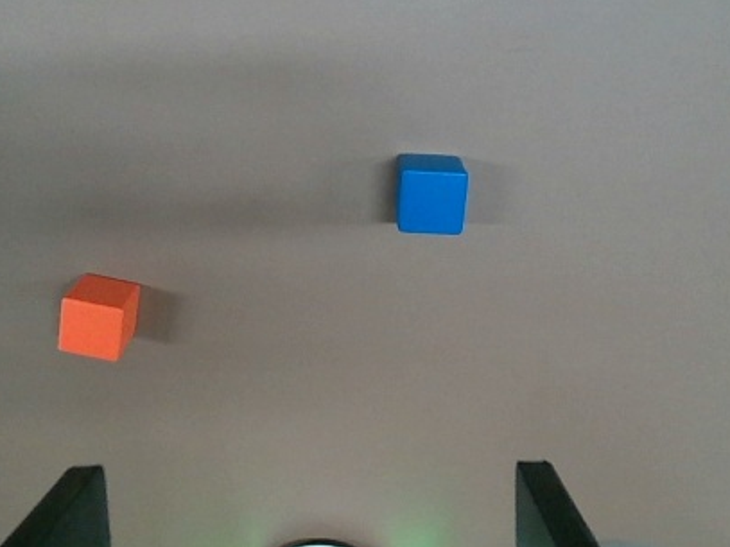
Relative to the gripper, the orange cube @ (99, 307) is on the left.
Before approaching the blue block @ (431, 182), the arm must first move 0.068 meters right and 0.048 meters up.
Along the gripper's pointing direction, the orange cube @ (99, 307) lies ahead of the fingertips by 0.386 meters.
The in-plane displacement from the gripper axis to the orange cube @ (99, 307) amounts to 0.191 meters left and 0.053 meters down.
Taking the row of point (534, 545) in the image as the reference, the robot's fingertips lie above it.
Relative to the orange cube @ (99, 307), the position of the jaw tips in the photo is lower.
